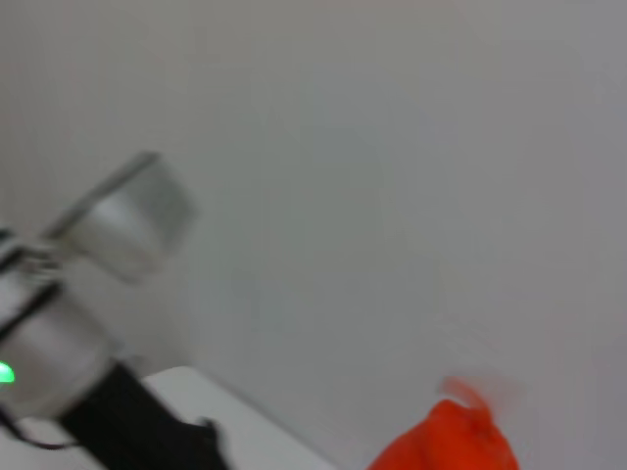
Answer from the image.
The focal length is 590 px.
(1) Estimate how far from the lens the point at (541, 164) is. (in cm)
Solution: Roughly 37.1 cm.
(2) Checking: how far is the point at (391, 157) from my camera right now? (in cm)
Solution: Roughly 44.2 cm.
(3) At what distance from the camera does the point at (423, 102) appear? (in cm)
Solution: Roughly 41.0 cm.
(4) Guess how far the point at (550, 99) is from the lens. (in cm)
Solution: Roughly 35.6 cm.
